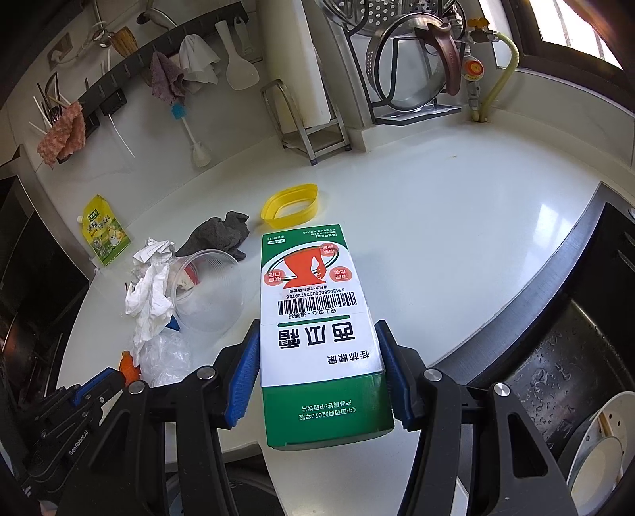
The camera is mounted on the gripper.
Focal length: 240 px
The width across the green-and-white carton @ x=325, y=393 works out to 5.0 cm.
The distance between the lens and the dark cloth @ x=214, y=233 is 23.0 cm.
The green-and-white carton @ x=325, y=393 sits 8.7 cm from the camera.
